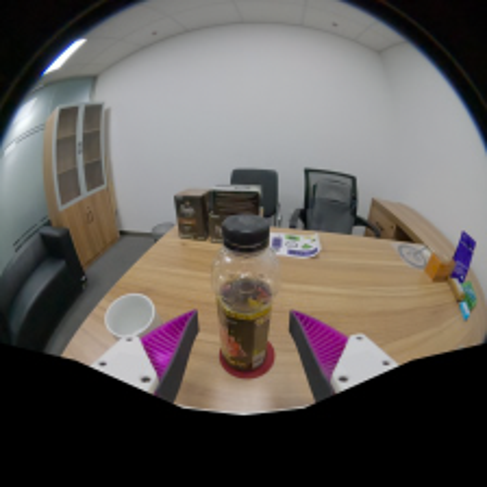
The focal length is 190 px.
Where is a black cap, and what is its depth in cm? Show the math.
Location: (240, 231)
Edges: (222, 233), (268, 233)
Span in pixels = 268 − 222 = 46 px
Physical span ≈ 3.6 cm
Depth = focal length × physical span / span in pixels = 190 × 3.6 / 46 = 14.9 cm
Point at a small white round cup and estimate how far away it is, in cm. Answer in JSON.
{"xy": [129, 316], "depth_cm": 26.3}
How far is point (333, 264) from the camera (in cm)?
49.3
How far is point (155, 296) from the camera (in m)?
0.382
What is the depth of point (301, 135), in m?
1.440
